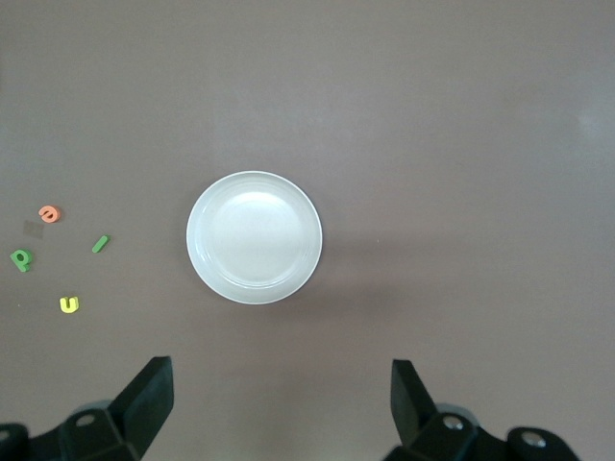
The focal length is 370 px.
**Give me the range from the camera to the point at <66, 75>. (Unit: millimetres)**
533 millimetres

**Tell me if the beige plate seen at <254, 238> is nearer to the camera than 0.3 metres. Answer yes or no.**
no

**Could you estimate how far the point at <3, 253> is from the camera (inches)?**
22.5 inches

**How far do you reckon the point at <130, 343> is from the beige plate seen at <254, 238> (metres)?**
0.266 metres

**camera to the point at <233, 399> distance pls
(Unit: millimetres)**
606 millimetres

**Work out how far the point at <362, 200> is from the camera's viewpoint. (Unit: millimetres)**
562 millimetres

